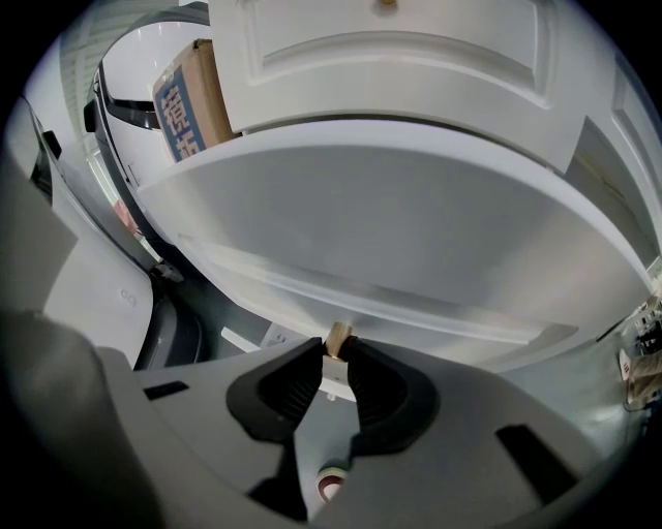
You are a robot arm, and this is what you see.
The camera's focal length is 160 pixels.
Depth to the little brass knob seen at (x=337, y=334), please.
=> 10.7cm
how far away is the spot at (x=258, y=229) from the camera in this shot
=> 7.3cm
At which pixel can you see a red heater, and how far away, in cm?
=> I don't see any red heater in this image.
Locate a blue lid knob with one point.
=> This photo doesn't show any blue lid knob.
